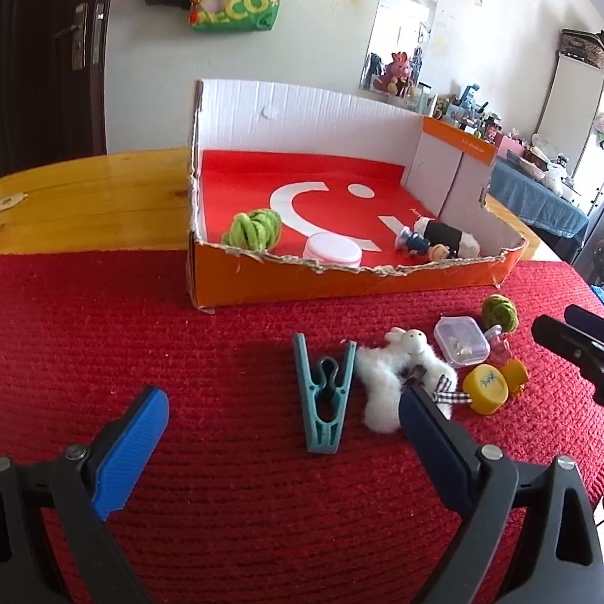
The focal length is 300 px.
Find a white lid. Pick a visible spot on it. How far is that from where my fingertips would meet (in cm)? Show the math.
Where the fingertips would meet: at (282, 384), depth ≈ 13.1 cm
White lid: at (332, 252), depth ≈ 19.0 cm
Forward = object depth − fingertip depth = 19.0 − 13.1 = 5.9 cm
Right of the fingertips ≈ 3.2 cm
Down from the fingertips ≈ -6.9 cm
Straight-line distance = √(forward² + right² + down²) = √(5.9² + 3.2² + (-6.9)²) = 9.6 cm
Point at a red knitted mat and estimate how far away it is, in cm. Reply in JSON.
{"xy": [85, 358], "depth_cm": 13.2}
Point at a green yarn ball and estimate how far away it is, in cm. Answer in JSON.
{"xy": [253, 230], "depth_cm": 17.4}
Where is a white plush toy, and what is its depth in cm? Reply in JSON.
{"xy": [386, 383], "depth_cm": 13.5}
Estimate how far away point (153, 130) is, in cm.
109.8
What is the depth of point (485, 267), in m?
0.19
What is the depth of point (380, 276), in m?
0.16
